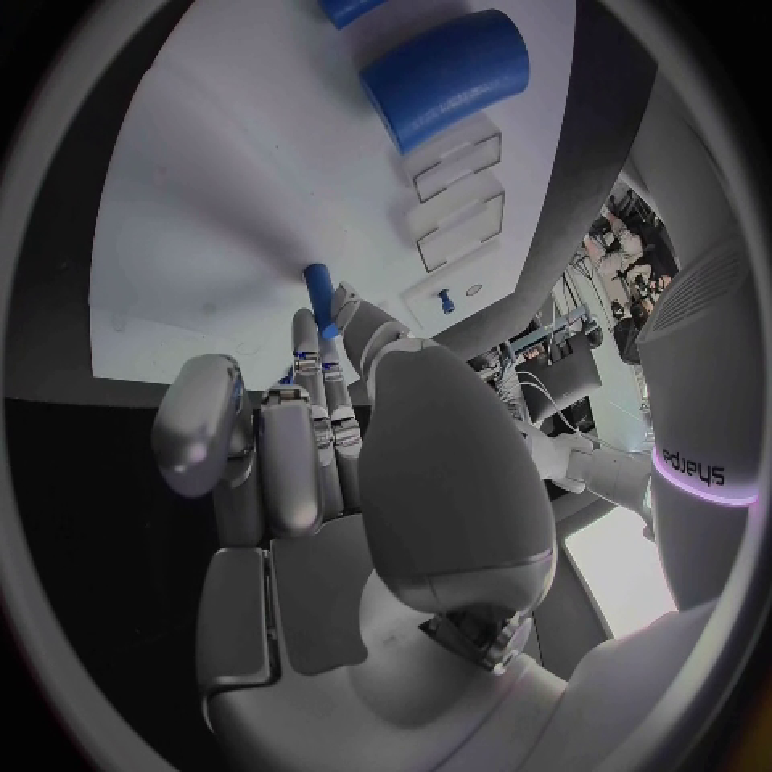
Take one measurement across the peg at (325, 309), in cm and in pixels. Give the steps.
True size: about 4.3 cm
Edges: (314, 264), (332, 337)
Size in the image = sqrt((332 - 314)^2 + (337 - 264)^2) = 75 px
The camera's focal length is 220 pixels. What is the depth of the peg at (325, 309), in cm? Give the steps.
Depth = focal length * true size / size in the image = 220 * 4.3 / 75 = 12.6 cm
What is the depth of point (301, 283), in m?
0.150
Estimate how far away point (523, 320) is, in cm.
51.4
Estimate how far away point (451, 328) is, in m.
0.374
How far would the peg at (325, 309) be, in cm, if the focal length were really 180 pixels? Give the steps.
Depth = focal length * true size / size in the image = 180 * 4.3 / 75 = 10.3 cm
